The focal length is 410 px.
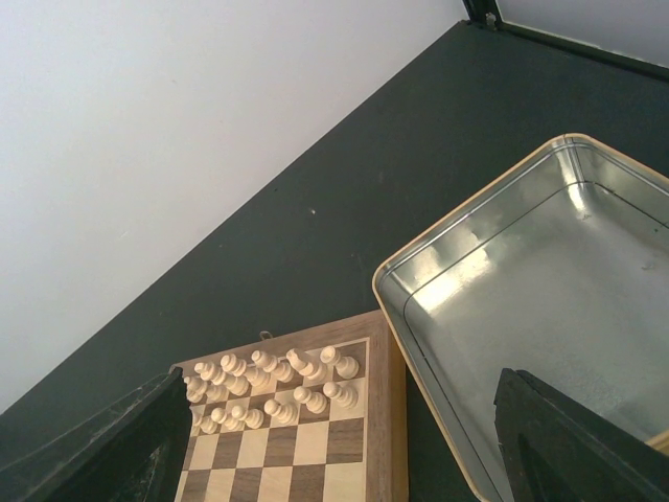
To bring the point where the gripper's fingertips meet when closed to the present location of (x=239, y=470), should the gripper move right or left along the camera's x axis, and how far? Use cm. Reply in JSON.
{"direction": "left", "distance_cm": 7.6}

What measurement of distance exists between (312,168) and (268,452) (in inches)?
15.09

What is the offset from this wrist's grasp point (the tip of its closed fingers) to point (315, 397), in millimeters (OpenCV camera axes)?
(-14, 79, 219)

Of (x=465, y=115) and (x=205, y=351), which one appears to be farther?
(x=205, y=351)

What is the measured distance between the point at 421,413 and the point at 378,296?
8.9cm

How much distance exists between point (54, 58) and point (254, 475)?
0.53 metres

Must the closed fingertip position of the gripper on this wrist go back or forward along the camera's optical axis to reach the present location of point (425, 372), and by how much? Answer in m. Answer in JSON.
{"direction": "forward", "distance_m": 0.180}

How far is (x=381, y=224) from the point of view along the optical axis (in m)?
0.43

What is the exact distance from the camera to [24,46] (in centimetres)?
48.2

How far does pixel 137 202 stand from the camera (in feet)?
2.08

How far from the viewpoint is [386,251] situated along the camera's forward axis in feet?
1.33

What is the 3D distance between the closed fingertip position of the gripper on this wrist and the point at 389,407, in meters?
0.21

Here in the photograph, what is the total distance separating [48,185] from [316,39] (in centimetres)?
43.5

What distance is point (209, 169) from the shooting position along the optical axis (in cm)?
63.3

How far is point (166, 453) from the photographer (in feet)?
0.27

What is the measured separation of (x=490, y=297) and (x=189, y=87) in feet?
1.56

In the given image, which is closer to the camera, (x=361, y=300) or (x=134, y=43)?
(x=361, y=300)

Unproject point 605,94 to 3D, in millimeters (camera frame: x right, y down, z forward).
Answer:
(240, -137, 353)

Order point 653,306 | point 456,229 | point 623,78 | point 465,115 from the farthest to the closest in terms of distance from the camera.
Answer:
point 465,115 → point 623,78 → point 456,229 → point 653,306

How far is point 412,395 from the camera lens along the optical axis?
30.4 centimetres

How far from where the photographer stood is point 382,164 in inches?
19.27

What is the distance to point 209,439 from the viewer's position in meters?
0.37

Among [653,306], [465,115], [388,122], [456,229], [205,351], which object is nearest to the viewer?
[653,306]

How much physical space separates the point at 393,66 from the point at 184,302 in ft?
1.53

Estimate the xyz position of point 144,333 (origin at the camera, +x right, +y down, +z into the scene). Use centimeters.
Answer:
(-28.1, 12.2, 61.6)

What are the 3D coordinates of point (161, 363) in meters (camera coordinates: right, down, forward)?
(-0.223, 0.147, 0.538)

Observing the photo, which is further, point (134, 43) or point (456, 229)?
point (134, 43)
